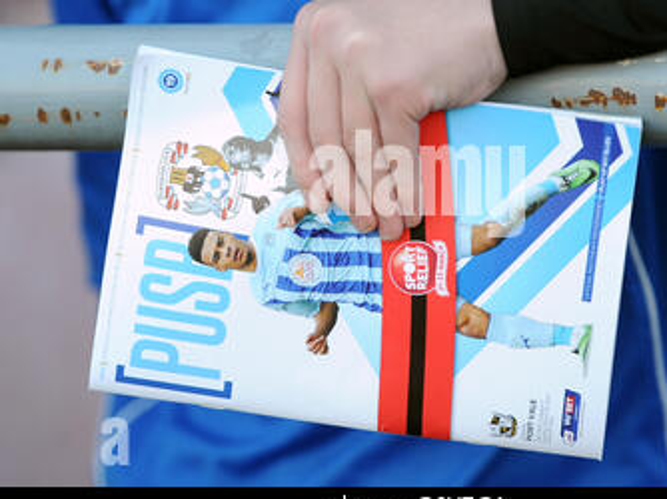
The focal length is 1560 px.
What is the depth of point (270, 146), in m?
0.721
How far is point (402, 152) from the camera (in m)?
0.703
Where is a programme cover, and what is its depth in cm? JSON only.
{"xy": [358, 294], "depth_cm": 72.2}
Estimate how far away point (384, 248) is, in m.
0.720
